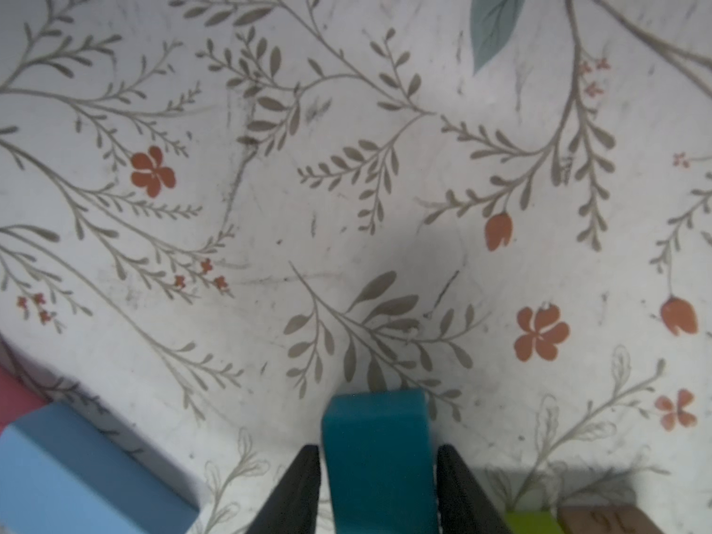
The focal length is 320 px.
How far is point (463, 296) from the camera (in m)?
0.095
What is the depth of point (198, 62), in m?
0.095
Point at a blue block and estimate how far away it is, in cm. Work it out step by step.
Pixel: (377, 449)
Opposite edges: (329, 484), (433, 476)
Apparent span = sqrt((433 - 329)^2 + (484 - 476)^2) = 104 px
Real span: about 2.7 cm
Distance = focal length * real span / apparent span = 320 * 2.7 / 104 = 8.3 cm
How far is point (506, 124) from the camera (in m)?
0.090
